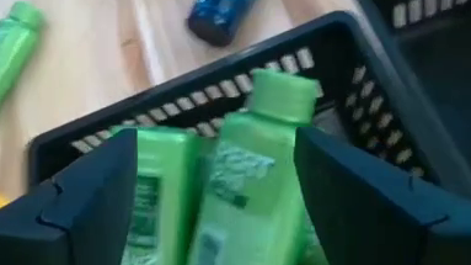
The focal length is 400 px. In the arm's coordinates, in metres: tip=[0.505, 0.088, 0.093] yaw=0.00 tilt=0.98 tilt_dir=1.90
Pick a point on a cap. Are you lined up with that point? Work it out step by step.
Cap: at (282, 99)
Where the gripper would land if it went straight down: (258, 174)
Error right in the picture ≈ 0.012 m
Error up in the picture ≈ 0.024 m
Picture right, in the arm's axes = (cos(yaw), sin(yaw)) = (cos(0.00), sin(0.00)) = (1.000, 0.000)
Picture up, in the arm's axes = (-sin(yaw), cos(yaw)) = (0.000, 1.000)
Move = error right × picture right + error up × picture up = 0.012 × (1.000, 0.000) + 0.024 × (0.000, 1.000) = (0.012, 0.024) m
Target = tip + move = (0.505, 0.088) + (0.012, 0.024) = (0.517, 0.112) m
Length of the move = √(0.012² + 0.024²) = 0.027 m
Lined up (within 0.02 m)? 0.027 ≥ 0.02, so no
